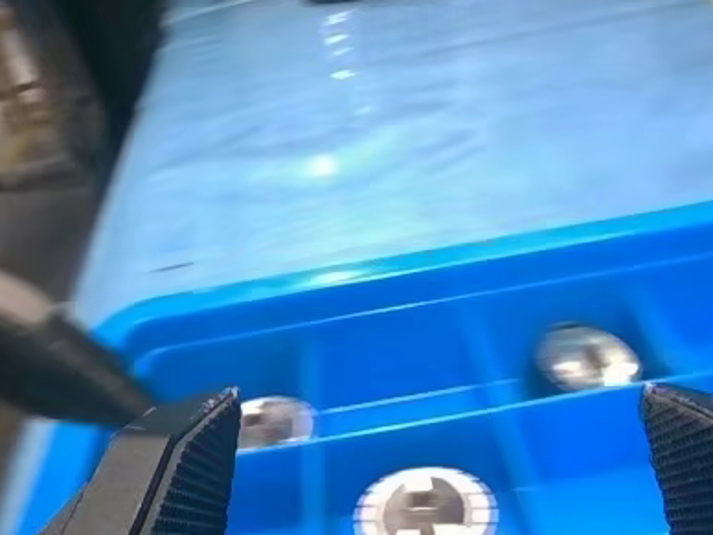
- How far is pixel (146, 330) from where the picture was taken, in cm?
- ~22.3 cm.
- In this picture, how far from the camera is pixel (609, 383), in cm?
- ~22.0 cm.
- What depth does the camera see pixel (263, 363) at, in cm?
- ~23.3 cm.
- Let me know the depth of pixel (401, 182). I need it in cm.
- ~45.6 cm.
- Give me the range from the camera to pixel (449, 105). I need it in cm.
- ~53.8 cm.
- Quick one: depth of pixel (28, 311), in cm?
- ~15.6 cm.
